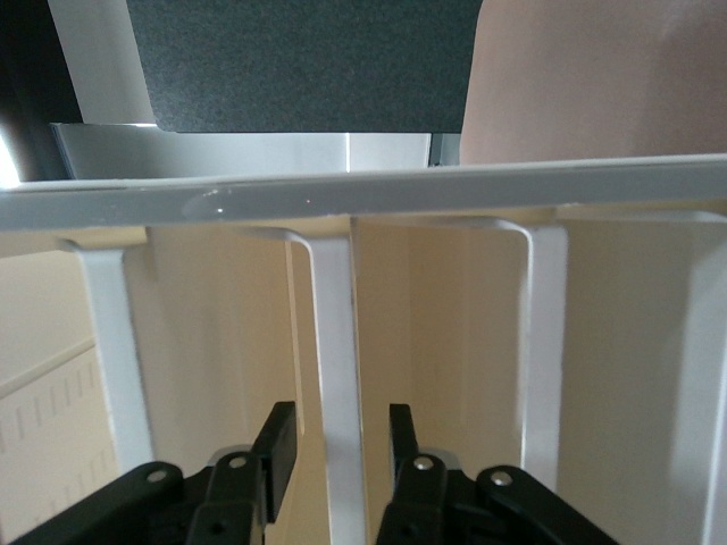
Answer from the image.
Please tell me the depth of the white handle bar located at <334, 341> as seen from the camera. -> 13.5cm.
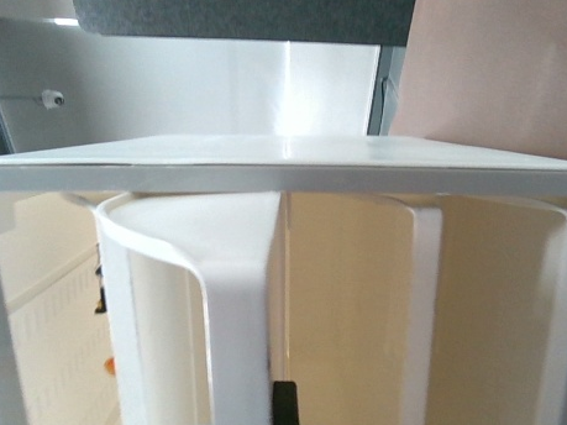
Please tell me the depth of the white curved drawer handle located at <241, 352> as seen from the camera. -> 9.8cm.
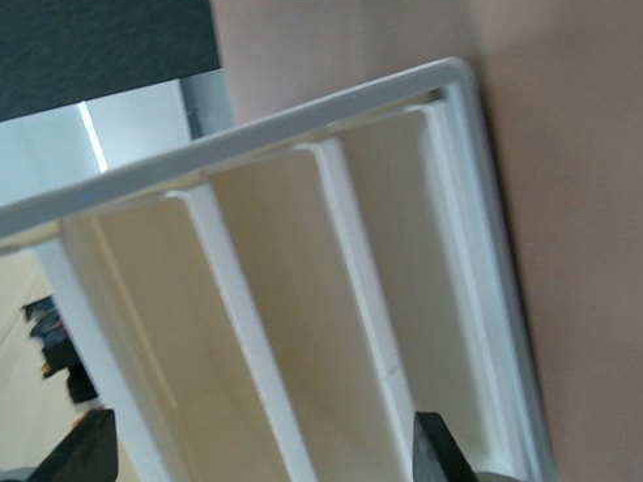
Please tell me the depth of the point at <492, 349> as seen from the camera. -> 30.9cm.
